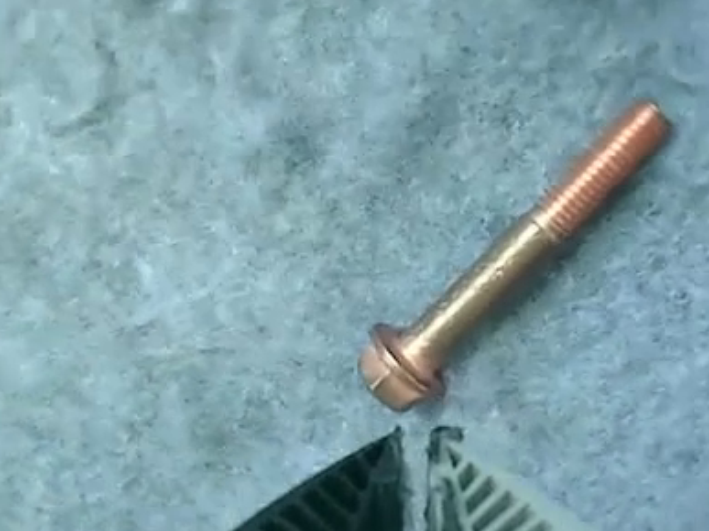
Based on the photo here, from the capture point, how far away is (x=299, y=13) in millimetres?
158

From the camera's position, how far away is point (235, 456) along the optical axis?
0.605ft

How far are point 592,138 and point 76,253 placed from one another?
10.8 cm

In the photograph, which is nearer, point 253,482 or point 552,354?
point 552,354

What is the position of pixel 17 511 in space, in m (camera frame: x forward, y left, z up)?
(0.199, 0.079, -0.058)

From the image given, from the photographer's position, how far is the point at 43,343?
18.7 centimetres

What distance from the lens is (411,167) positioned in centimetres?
16.2

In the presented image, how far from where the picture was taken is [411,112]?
0.521ft

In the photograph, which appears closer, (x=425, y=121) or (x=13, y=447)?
(x=425, y=121)

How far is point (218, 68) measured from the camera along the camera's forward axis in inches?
6.46

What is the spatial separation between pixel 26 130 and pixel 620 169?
0.384 ft

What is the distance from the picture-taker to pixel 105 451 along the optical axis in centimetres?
19.0

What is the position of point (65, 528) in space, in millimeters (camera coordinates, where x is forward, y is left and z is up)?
(197, 68, -62)

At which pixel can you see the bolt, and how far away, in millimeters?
[504,259], 154 millimeters

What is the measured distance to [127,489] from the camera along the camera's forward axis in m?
0.192

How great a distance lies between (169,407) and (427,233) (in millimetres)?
70

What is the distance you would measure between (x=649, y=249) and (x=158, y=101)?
0.100m

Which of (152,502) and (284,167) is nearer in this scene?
(284,167)
